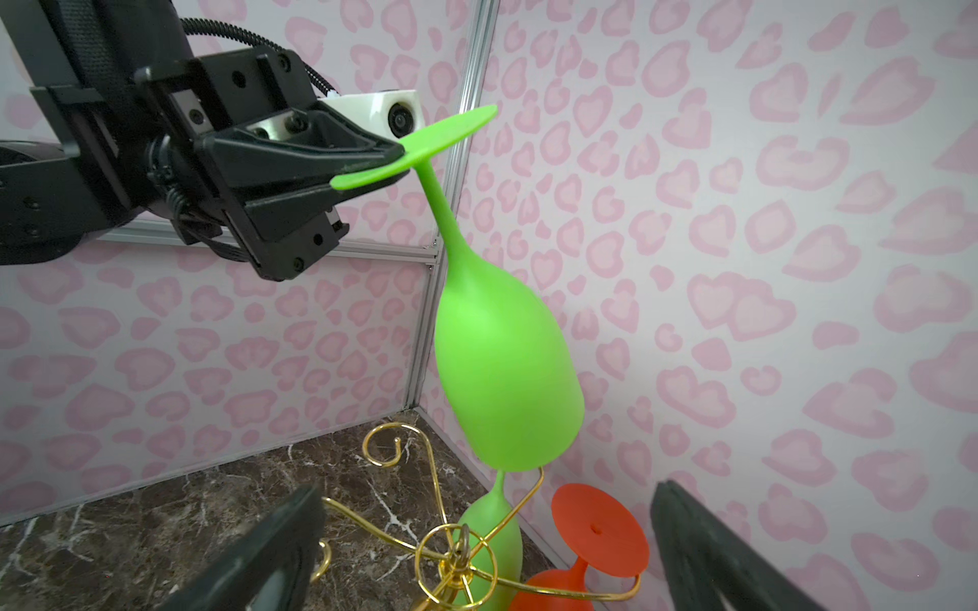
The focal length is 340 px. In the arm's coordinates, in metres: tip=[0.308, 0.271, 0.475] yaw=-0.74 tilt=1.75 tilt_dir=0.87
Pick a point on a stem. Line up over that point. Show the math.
Stem: pixel (450, 230)
Spot straight below the gripper: below the picture
Error right in the picture: about -0.028 m
Error up in the picture: about 0.090 m
Picture right, in the arm's axes = (cos(yaw), sin(yaw)) = (cos(-0.74), sin(-0.74)) = (0.738, -0.674)
Picture up, in the arm's axes = (-sin(yaw), cos(yaw)) = (0.674, 0.738)
Move = error right * picture right + error up * picture up = -0.028 * (0.738, -0.674) + 0.090 * (0.674, 0.738) = (0.040, 0.085) m
Goal = tip + move = (0.308, 0.271) + (0.040, 0.085) = (0.348, 0.356) m
Length of the move = sqrt(0.040^2 + 0.085^2) = 0.094 m
Lined up to begin with (within 0.02 m)? 0.094 >= 0.02, so no
